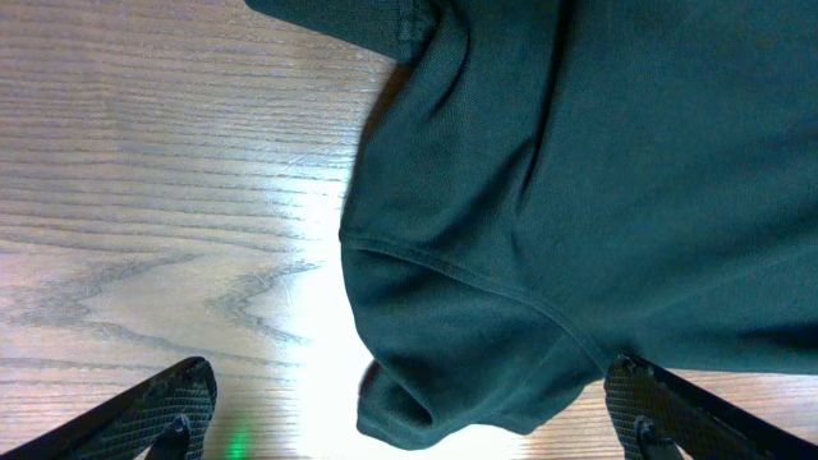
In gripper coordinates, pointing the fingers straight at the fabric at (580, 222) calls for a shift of 92 millimeters right and 23 millimeters down.
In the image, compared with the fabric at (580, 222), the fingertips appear lower.
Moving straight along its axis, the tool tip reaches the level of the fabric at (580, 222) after 133 millimeters.
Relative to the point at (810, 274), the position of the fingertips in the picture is lower.
